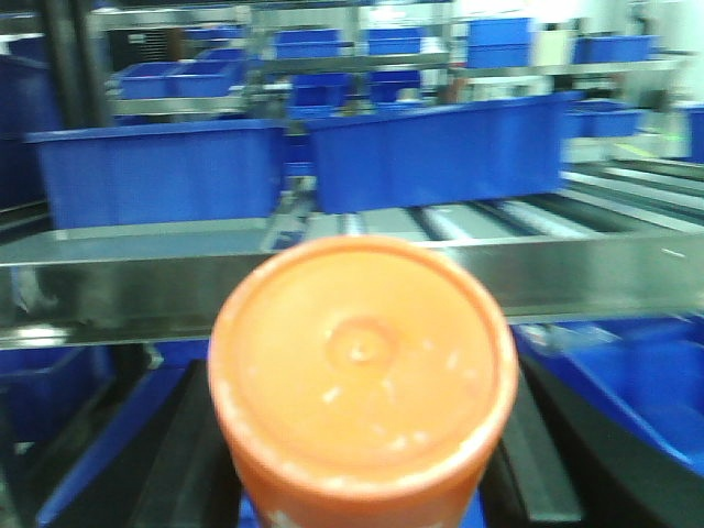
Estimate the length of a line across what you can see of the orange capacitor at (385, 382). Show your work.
Physical size ~ 4.7 cm
Endpoints: (209, 382), (517, 382)
Size in pixels = 517 - 209 = 308 px
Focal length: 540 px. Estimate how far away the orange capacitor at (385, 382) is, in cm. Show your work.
Distance from the camera = focal length * physical size / size in pixels = 540 * 4.7 / 308 = 8.2 cm
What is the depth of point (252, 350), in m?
0.087
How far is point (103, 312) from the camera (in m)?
0.645
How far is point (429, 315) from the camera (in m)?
0.090
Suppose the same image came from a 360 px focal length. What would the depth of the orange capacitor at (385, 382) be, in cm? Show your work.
Distance from the camera = focal length * physical size / size in pixels = 360 * 4.7 / 308 = 5.5 cm
